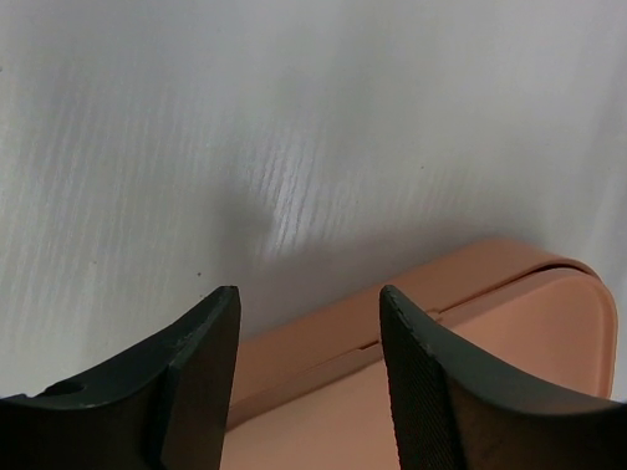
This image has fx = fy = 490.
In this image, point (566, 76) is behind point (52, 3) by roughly 0.080 meters.
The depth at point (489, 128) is 0.213 meters.
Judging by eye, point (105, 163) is 0.158 meters from the camera.
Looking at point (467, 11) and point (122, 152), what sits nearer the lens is point (122, 152).
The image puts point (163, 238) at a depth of 0.172 meters.
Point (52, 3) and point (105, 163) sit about 0.049 meters from each other.
